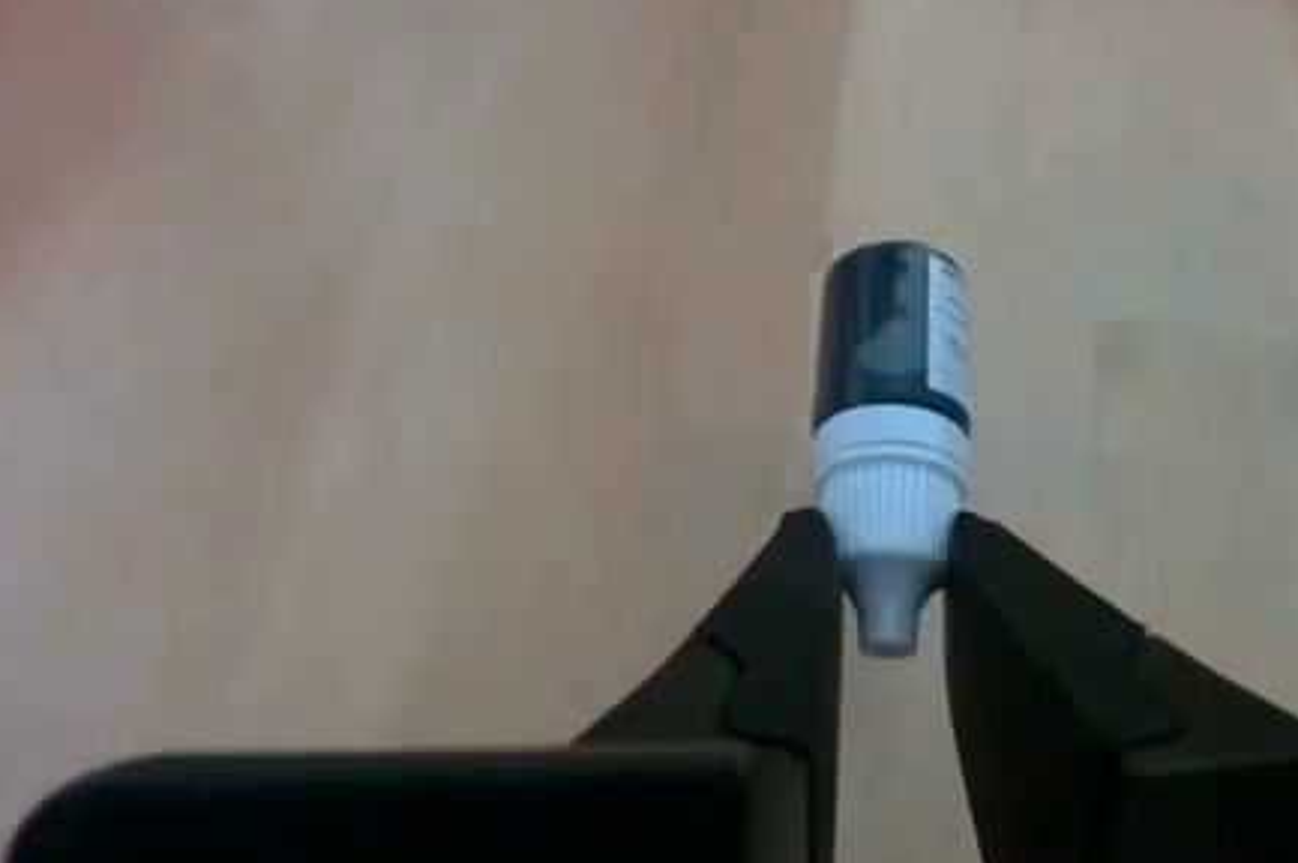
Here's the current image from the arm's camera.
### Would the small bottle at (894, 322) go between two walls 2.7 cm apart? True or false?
True.

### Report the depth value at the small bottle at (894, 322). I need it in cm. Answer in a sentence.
From the viewpoint of this photo, the small bottle at (894, 322) is 11.2 cm away.

